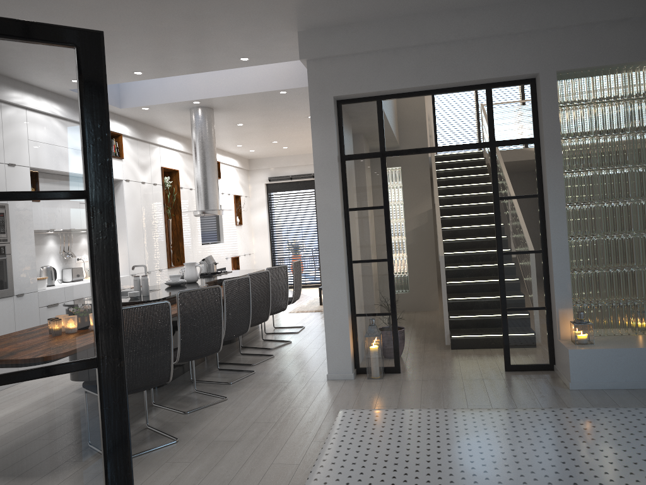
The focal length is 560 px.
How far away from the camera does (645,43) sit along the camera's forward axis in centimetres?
481

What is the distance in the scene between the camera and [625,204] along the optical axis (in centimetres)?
495

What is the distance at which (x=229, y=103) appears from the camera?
8054 mm

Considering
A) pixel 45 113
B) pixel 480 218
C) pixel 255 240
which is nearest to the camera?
pixel 45 113

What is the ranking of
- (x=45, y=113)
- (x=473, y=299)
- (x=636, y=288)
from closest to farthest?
(x=45, y=113)
(x=636, y=288)
(x=473, y=299)

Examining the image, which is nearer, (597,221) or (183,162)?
(597,221)

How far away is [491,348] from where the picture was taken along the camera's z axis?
6.19 m

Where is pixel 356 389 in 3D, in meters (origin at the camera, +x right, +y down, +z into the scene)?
(0.30, 1.44, 4.99)

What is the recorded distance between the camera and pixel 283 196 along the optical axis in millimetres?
14480

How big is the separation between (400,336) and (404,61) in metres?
2.84

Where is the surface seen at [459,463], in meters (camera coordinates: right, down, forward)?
(0.80, 1.38, 3.28)

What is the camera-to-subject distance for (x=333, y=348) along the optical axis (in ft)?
17.6

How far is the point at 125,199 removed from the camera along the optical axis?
8.43 m

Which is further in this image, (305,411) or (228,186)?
(228,186)

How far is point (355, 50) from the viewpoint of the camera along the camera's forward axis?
524 centimetres

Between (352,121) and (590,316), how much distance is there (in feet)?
9.28

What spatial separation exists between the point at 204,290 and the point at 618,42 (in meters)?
4.17

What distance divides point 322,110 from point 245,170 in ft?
29.2

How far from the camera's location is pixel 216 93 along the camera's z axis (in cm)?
766

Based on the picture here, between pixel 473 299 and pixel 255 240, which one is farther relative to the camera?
pixel 255 240

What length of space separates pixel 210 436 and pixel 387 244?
2.40 meters

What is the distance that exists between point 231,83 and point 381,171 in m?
3.17

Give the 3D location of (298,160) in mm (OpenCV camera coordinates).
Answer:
(-605, -1672, 13942)
